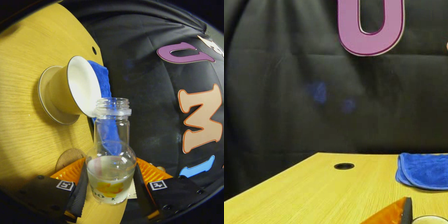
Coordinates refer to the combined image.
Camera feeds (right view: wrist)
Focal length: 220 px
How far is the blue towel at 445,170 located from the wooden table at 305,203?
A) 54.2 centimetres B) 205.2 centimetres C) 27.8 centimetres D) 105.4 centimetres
C
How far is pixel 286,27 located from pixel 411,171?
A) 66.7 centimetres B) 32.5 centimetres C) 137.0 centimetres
A
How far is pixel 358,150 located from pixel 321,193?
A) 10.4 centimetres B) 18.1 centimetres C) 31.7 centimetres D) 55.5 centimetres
C
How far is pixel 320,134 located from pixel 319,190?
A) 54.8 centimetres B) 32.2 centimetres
B
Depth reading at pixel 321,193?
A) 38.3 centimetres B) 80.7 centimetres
A
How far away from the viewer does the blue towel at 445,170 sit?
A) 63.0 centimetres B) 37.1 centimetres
B
